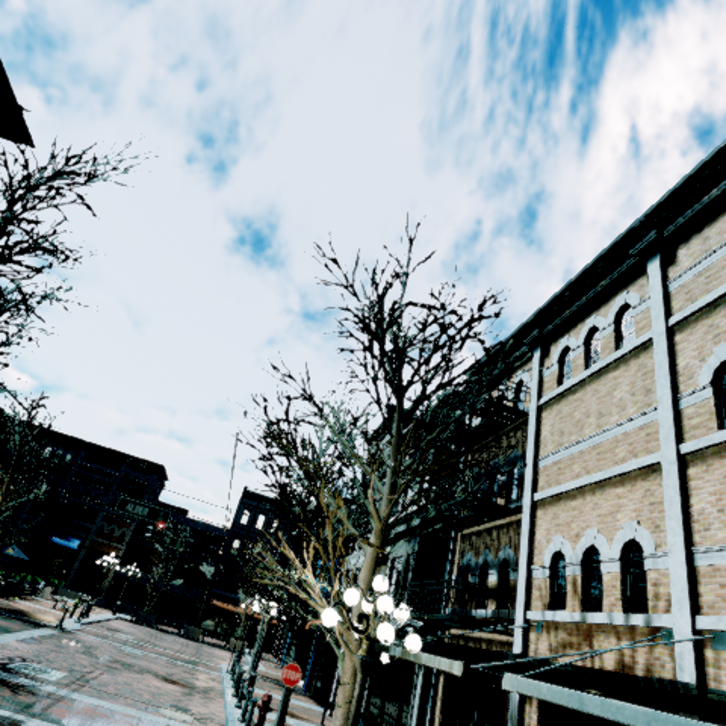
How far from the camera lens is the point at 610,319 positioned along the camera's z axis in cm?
1115

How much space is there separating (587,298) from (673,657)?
759 centimetres

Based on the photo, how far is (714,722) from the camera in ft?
20.5

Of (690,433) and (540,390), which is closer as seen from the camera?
(690,433)

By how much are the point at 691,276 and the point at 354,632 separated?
8507 mm

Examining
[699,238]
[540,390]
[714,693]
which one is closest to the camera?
[714,693]

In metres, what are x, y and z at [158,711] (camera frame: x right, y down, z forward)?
(-5.54, 9.37, 12.52)

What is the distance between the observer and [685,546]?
730 cm

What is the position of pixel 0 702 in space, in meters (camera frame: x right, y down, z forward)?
(-7.46, 6.98, 9.33)

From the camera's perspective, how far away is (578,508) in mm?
9996

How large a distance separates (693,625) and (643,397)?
3929 millimetres

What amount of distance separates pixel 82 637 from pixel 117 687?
30.5 ft

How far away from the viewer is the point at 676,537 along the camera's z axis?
7.46 m

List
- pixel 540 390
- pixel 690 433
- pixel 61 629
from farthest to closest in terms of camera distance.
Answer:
pixel 61 629 → pixel 540 390 → pixel 690 433

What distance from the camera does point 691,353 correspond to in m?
8.63

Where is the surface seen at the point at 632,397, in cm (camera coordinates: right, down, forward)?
(509, 66, 963)

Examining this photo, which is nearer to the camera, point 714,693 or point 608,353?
point 714,693

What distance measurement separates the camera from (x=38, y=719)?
910 centimetres

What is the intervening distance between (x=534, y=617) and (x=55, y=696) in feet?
36.6

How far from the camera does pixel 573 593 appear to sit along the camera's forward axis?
929 cm

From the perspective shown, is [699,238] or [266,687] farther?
[266,687]

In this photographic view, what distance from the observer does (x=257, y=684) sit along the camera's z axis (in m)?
22.3

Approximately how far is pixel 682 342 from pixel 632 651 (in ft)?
16.8
